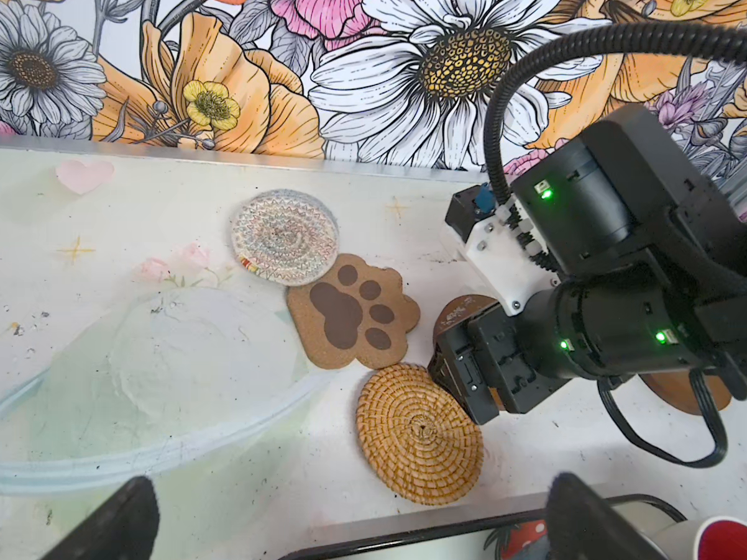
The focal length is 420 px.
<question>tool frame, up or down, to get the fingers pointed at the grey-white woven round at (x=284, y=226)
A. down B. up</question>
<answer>A. down</answer>
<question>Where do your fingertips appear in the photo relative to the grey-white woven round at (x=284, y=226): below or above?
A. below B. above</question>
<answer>A. below</answer>
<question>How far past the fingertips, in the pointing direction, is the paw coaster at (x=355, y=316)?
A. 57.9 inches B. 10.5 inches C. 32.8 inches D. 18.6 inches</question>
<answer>B. 10.5 inches</answer>
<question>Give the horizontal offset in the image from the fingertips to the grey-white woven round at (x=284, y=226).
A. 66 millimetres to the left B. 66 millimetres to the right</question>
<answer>A. 66 millimetres to the left</answer>
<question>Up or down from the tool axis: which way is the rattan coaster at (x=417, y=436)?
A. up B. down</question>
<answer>B. down</answer>
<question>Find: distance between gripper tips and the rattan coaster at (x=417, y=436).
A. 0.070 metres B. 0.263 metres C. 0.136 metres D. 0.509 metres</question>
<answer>B. 0.263 metres</answer>
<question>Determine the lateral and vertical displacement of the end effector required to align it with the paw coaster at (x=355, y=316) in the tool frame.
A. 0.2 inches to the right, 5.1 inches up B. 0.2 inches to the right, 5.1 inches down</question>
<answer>B. 0.2 inches to the right, 5.1 inches down</answer>
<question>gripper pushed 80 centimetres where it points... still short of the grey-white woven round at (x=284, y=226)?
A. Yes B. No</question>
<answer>B. No</answer>
